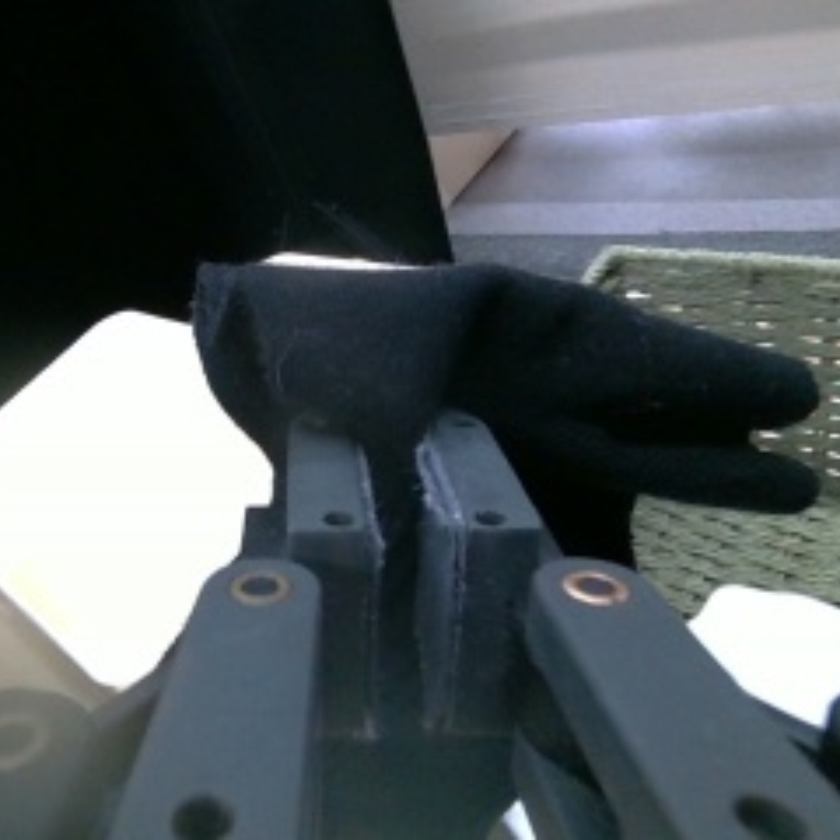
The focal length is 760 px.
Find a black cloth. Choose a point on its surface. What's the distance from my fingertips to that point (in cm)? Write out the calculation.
Where the fingertips would meet: at (374, 461), depth ≈ 11.2 cm
Black cloth: at (621, 400), depth ≈ 10.8 cm
Forward = object depth - fingertip depth = 10.8 - 11.2 = -0.4 cm
Right of the fingertips ≈ 3.5 cm
Down from the fingertips ≈ -0.9 cm
Total distance = √(forward² + right² + down²) = √((-0.4)² + 3.5² + (-0.9)²) = 3.6 cm
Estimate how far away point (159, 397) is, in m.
0.541
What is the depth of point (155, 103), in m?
1.502
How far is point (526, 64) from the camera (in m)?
1.509
